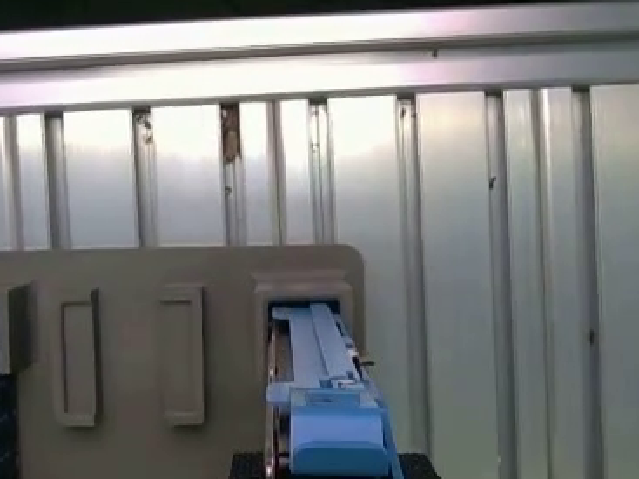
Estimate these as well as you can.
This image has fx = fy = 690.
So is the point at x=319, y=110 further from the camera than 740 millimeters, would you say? no
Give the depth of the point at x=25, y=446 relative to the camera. From the lens, the point at x=25, y=446 is about 305 millimeters away.
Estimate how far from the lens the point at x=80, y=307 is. The point at x=80, y=307 lies at roughly 296 millimeters from the camera.
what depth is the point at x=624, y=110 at From where the picture was taken, the point at x=624, y=110 is about 321 millimeters away.
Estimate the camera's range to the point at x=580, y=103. In camera coordinates, the point at x=580, y=103 has a depth of 321 millimeters.
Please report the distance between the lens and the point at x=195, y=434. The point at x=195, y=434 appears at a camera distance of 307 millimeters.
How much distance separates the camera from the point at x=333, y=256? The point at x=333, y=256 is at a depth of 309 millimeters.
